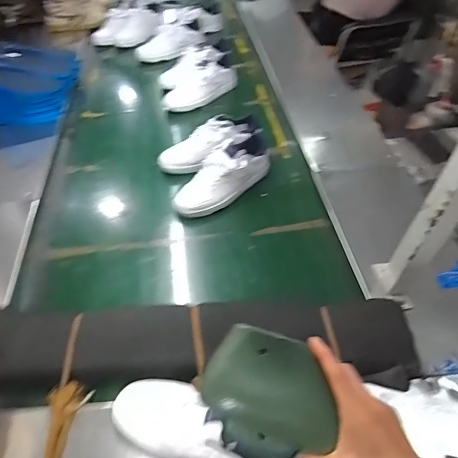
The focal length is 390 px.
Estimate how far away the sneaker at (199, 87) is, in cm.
139.6
